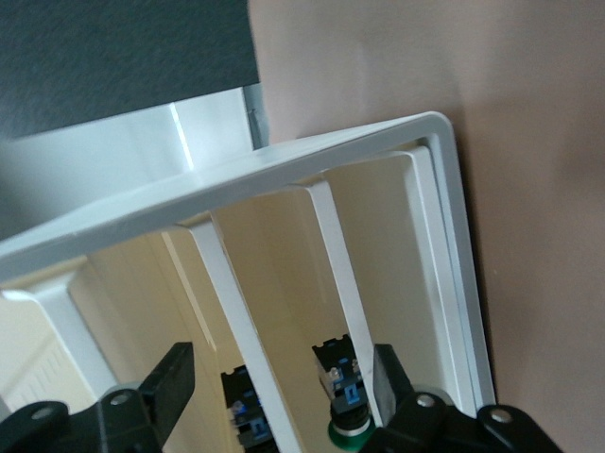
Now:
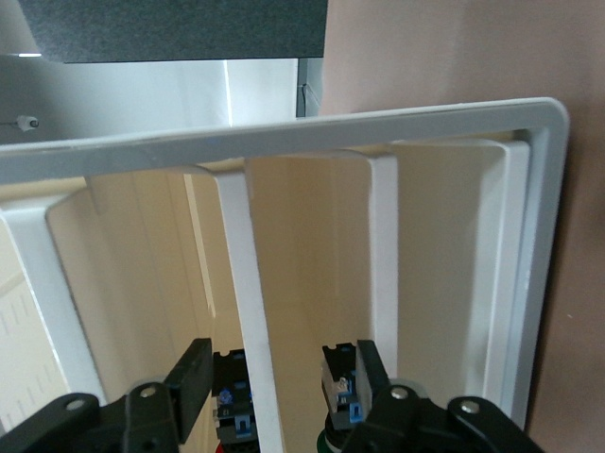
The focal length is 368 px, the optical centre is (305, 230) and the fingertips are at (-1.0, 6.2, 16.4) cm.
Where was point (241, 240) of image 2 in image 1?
[219, 275]
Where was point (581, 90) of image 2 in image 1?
[456, 99]
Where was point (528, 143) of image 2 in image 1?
[427, 147]
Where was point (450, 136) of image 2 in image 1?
[364, 157]
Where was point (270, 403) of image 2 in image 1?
[275, 400]
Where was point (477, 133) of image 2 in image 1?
[386, 149]
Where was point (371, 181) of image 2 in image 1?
[313, 204]
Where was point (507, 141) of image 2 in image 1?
[411, 148]
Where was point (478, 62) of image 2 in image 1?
[383, 85]
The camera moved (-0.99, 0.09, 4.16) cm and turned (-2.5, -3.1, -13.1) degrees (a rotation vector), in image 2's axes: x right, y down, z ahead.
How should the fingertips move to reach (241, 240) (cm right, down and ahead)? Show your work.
In image 1: (219, 275)
Lens distortion: small
With the camera's turn undone = (219, 275) rotated by (2.5, 3.1, 13.1) degrees = (234, 240)
Shift in x = 234 - 241 = -7 px, too small to triangulate
Estimated depth ≈ 15.3 cm
Right of the camera = (x - centre x) * depth / focal length = (241 - 305) * 15.3 / 368 = -2.7 cm
Down from the camera = (y - centre y) * depth / focal length = (240 - 230) * 15.3 / 368 = 0.4 cm
From the fingertips = (right, down, depth) - fingertips = (-2.7, 0.4, 15.3) - (-1.0, 6.2, 16.4) = (-1.7, -5.8, -1.1) cm
Is that point where the fingertips would close? no
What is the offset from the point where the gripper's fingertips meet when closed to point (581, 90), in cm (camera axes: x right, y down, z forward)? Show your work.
In image 1: (456, 99)
Lens distortion: small
With the camera's turn undone = (456, 99) rotated by (2.5, 3.1, 13.1) degrees = (511, 119)
Shift in x = 511 - 581 = -70 px
Pixels from centre = 511 - 305 = 206 px
Depth = (focal length * move right - pixels from centre * move ahead) / shift = (368 * (-0.99) - 206 * 4.16) / (-70) = (-364.32 - 856.96) / (-70) = -1221.28 / (-70) = 17.4 cm
Right of the camera ≈ 13.2 cm
Down from the camera ≈ -6.7 cm
From the fingertips = (right, down, depth) - fingertips = (13.2, -6.7, 17.4) - (-1.0, 6.2, 16.4) = (14.2, -12.9, 1.0) cm
Is that point where the fingertips would close? no
